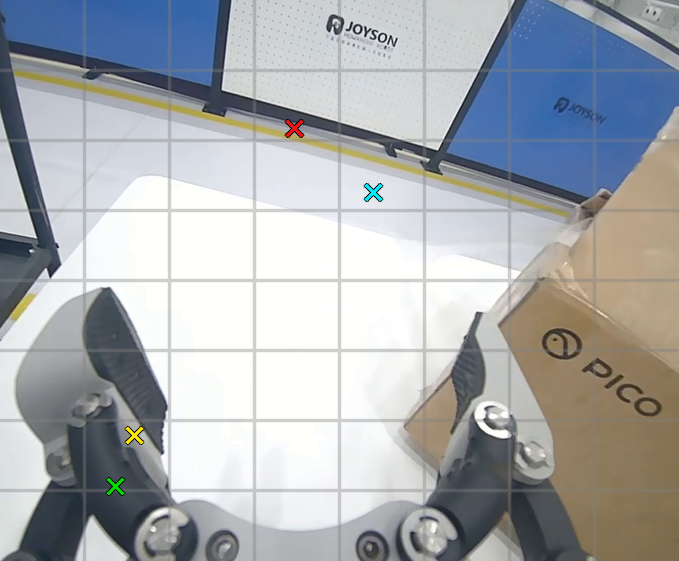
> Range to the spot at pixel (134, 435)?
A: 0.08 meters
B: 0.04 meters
A
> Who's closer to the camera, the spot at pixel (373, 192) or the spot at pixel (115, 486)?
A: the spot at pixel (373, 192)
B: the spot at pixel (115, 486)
B
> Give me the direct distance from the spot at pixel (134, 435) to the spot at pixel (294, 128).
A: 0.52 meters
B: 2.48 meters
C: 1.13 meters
B
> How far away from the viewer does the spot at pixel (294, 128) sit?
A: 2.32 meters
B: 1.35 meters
A
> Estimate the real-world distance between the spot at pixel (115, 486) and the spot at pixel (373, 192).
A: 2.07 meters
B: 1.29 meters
A
